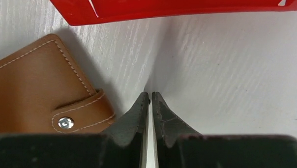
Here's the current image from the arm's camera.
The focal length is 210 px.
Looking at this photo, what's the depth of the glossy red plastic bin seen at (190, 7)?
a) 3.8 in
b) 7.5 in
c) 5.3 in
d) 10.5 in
a
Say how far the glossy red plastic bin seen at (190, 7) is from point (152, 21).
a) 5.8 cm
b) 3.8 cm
b
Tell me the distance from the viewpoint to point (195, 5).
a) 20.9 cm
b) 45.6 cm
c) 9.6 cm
c
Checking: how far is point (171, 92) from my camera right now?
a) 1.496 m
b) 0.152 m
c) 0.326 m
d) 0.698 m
b
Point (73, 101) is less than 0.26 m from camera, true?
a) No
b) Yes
b
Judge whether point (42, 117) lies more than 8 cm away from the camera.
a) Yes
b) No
a
